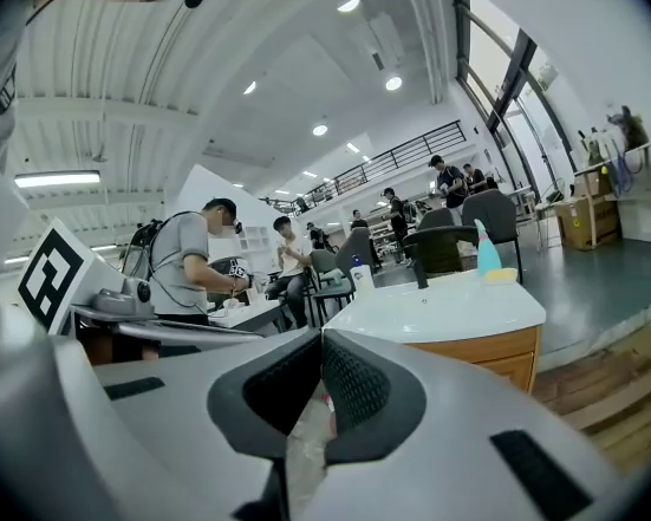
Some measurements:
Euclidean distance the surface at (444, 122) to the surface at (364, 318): 697 cm
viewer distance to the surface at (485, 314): 33 cm
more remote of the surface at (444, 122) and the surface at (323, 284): the surface at (444, 122)
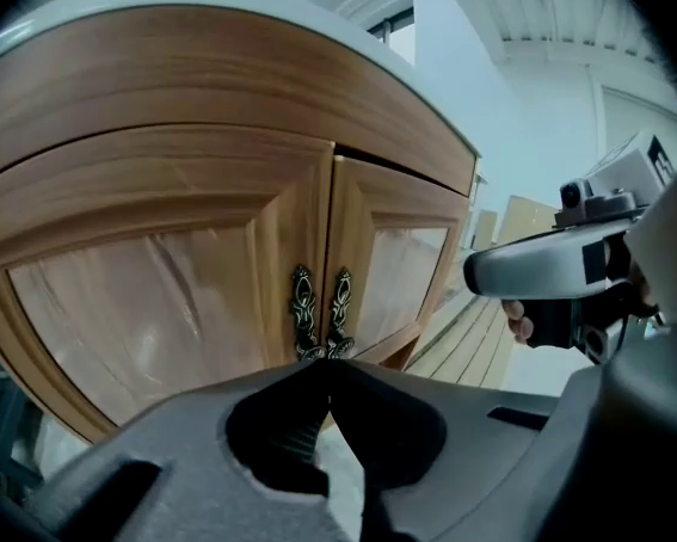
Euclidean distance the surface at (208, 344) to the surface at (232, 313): 3 cm
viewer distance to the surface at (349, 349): 18 cm
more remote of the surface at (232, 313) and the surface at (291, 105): the surface at (232, 313)
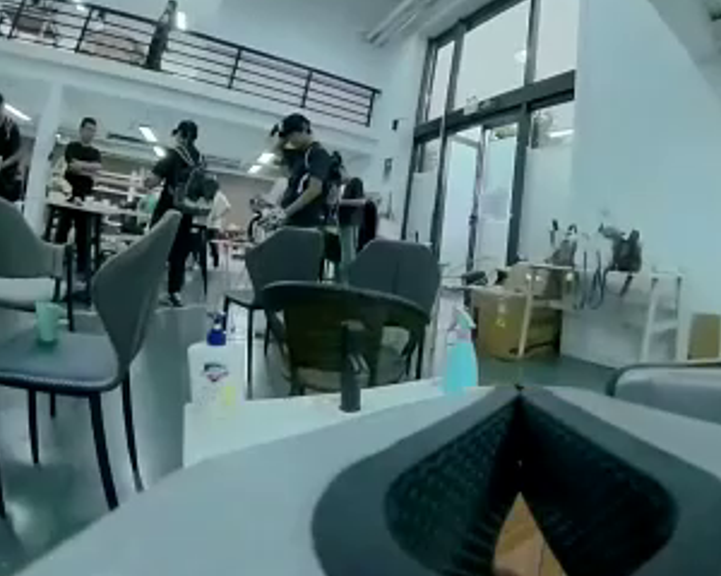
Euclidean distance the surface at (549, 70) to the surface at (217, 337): 418 cm
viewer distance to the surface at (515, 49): 361 cm
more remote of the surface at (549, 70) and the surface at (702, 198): the surface at (549, 70)
